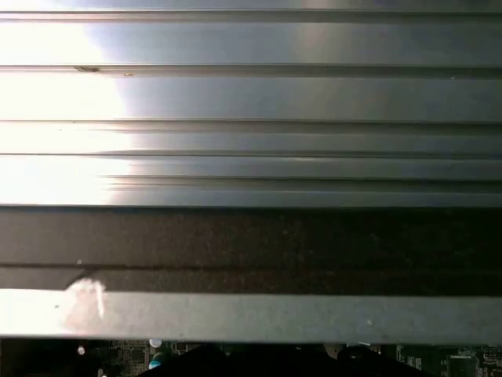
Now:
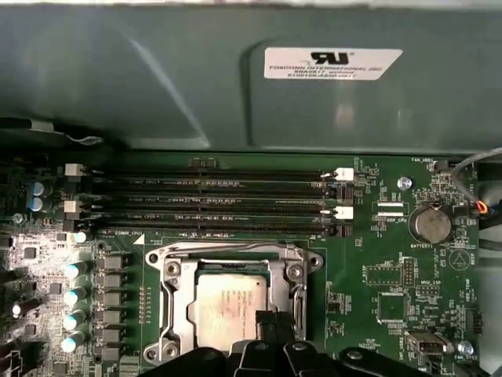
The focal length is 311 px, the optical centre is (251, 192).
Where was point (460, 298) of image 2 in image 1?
out of view
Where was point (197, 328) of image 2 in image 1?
out of view
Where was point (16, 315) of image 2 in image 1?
out of view
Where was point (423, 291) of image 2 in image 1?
[491, 355]
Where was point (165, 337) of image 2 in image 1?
out of view
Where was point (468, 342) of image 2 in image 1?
out of view
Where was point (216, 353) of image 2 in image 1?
on the gripper
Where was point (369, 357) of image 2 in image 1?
on the gripper
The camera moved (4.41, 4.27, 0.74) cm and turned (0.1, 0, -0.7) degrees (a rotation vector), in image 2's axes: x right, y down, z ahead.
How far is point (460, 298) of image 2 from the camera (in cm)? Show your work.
Match in image 1: out of view, so can't triangulate
Depth ≈ 17.8 cm
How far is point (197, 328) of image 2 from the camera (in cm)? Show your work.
Match in image 1: out of view, so can't triangulate
Depth ≈ 17.3 cm
